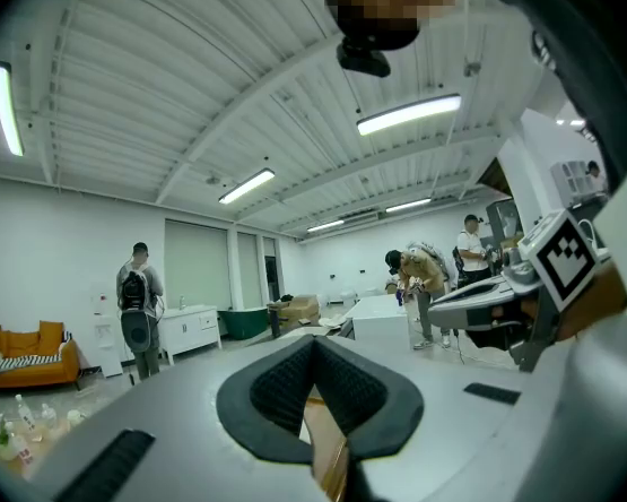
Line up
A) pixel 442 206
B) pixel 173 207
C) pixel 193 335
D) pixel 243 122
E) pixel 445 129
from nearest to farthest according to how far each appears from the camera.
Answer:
pixel 243 122 → pixel 445 129 → pixel 193 335 → pixel 173 207 → pixel 442 206

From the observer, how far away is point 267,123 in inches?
64.78

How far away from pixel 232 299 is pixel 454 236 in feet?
19.75

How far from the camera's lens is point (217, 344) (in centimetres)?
266.8

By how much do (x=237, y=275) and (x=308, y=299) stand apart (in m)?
1.80

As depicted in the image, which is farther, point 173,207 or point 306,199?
point 306,199

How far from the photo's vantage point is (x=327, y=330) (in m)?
1.03

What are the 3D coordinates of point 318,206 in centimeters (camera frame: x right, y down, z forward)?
(11.6, -113.0, 423.9)

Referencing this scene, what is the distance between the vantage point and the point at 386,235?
479.1 centimetres

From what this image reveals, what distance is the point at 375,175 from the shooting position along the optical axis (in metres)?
3.07

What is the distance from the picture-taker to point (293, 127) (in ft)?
5.78

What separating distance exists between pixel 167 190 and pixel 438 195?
5.87 meters

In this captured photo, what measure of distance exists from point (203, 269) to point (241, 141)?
2.64m

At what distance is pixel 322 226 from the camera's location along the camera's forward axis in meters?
4.95

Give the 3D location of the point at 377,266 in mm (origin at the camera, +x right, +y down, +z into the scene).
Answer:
(1910, 449, 4888)

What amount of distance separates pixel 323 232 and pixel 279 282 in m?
2.07

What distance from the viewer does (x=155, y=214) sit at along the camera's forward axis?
93.49 inches

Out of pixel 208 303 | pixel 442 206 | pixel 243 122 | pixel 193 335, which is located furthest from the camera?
pixel 442 206

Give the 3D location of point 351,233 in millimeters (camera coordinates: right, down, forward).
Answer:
(1188, -544, 5205)

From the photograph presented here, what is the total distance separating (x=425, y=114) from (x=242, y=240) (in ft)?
14.59

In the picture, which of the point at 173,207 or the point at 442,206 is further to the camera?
the point at 442,206

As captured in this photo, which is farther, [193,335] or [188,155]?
[193,335]

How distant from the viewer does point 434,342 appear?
68.99 inches
